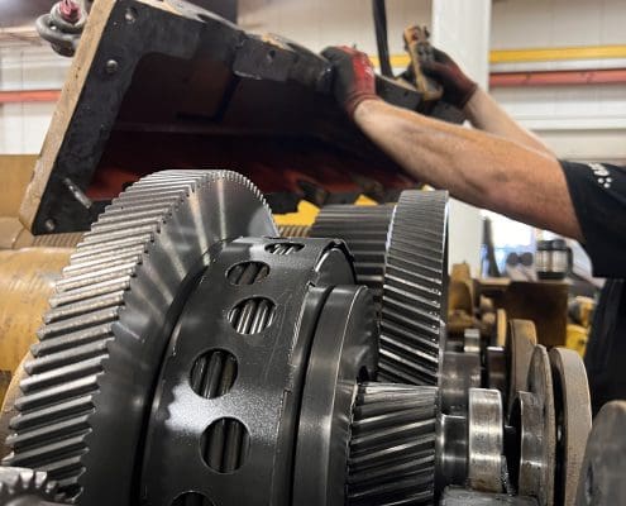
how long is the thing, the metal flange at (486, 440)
approximately 0.12 meters

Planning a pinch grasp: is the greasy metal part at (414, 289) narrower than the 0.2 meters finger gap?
yes

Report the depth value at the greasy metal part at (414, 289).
approximately 1.38 meters

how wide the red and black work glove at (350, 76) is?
approximately 0.09 meters

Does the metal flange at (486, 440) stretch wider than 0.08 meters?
no

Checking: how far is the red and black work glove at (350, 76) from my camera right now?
approximately 2.04 meters

